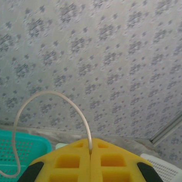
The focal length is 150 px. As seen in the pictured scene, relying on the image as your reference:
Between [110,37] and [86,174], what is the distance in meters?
0.42

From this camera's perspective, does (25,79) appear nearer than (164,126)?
Yes

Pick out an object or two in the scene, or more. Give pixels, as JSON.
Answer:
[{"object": "separate whitish cable", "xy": [46, 93]}]

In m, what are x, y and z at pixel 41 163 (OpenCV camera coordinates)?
(-0.021, 0.031, 0.062)

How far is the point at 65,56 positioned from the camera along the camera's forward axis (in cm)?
42.9

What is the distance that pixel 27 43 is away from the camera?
0.38 metres

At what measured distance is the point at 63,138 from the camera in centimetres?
59.7

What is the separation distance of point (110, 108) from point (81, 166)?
586mm

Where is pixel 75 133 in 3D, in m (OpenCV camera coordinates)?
(-0.067, 0.190, 0.661)

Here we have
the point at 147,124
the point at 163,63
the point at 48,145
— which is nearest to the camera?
the point at 48,145

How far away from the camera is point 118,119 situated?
0.71 m

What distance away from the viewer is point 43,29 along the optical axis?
366 millimetres

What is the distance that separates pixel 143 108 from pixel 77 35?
1.564ft

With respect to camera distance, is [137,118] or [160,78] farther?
[137,118]

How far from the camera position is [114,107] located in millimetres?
643

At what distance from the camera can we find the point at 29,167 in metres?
0.06

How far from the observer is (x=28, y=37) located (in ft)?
1.21

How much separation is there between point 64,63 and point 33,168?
1.324 feet
